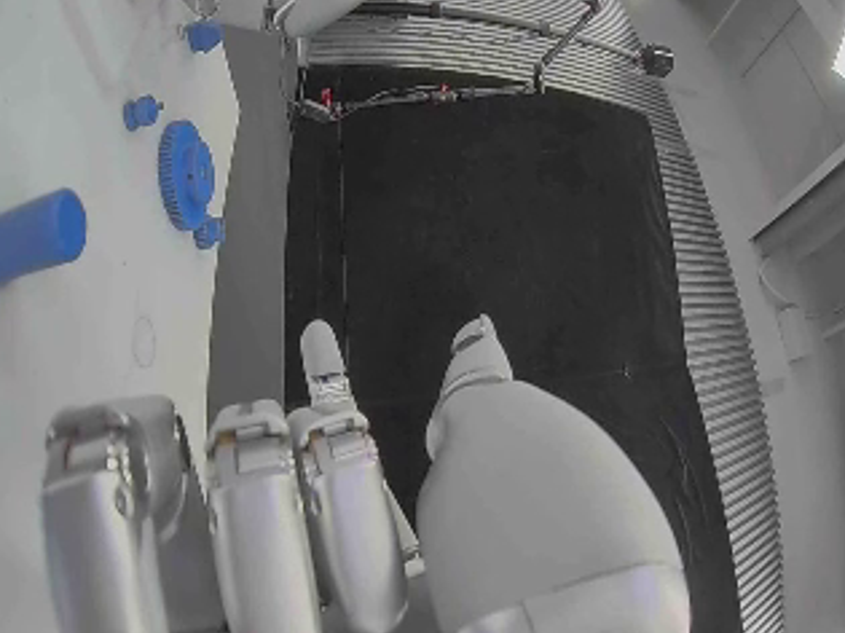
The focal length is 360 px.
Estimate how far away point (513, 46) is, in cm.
110.7
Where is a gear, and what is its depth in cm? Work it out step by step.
Position in the image: (183, 178)
Endpoints: (186, 122), (186, 229)
Apparent size = 229 - 122 = 107 px
Real size ≈ 5.9 cm
Distance = focal length · real size / apparent size = 360 · 5.9 / 107 = 19.9 cm
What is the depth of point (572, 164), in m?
1.074
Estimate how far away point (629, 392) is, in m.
1.064
